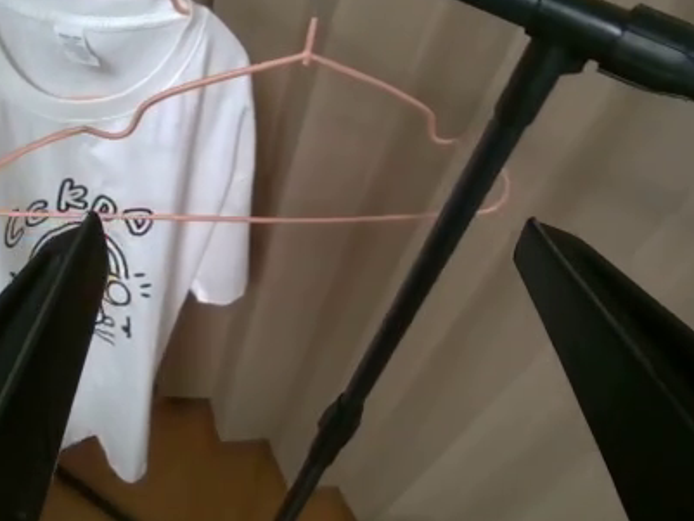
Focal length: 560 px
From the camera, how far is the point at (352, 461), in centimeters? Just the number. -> 125.0
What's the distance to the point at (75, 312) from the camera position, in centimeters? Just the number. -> 11.9
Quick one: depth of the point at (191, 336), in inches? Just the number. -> 46.0
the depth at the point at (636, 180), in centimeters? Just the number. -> 70.4
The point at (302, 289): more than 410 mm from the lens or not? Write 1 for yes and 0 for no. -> 1
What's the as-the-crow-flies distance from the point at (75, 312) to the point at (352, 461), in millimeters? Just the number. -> 1212
